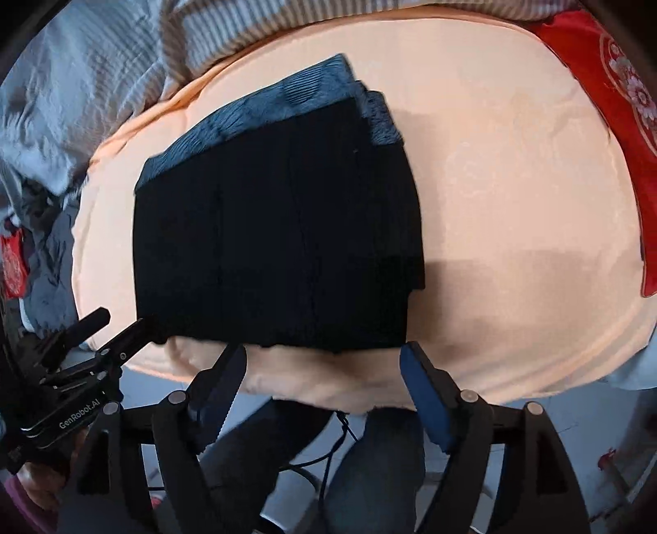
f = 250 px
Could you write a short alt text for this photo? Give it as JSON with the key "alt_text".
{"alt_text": "Overhead view of a folded black and dark blue garment on a rounded peach-coloured cloth surface, with black gripper parts in the foreground and a person's legs below."}
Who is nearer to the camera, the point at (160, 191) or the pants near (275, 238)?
The pants near (275, 238) is in front.
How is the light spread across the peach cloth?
The cloth is brightly lit overall, with soft shadows toward the right and lower edge.
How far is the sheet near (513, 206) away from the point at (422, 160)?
approx 3.6 in
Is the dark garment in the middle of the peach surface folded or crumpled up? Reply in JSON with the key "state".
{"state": "folded"}
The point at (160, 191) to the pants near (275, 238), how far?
It comes to 5.6 in.
